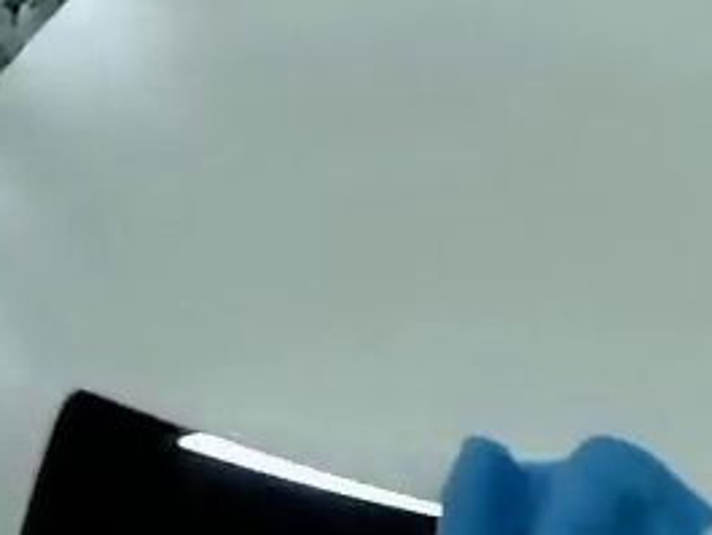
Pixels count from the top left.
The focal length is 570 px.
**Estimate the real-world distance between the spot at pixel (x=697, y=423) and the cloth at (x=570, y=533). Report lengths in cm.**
5.7 centimetres

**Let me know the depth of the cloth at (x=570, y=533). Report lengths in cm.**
9.5 centimetres

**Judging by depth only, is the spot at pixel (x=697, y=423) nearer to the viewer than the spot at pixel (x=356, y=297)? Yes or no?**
Yes

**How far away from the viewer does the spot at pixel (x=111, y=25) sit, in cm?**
47.5 centimetres

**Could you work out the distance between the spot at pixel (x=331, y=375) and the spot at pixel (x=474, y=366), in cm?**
4.5 centimetres

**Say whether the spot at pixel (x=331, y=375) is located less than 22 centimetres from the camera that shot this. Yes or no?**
Yes

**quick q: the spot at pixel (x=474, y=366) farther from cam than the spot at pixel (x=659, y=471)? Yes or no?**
Yes

